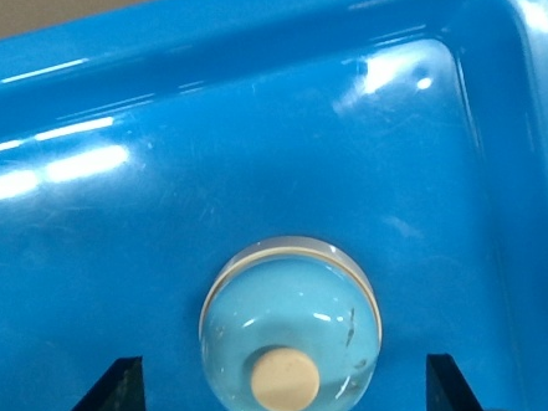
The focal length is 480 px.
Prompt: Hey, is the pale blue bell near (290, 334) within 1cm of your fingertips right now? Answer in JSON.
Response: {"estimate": false}

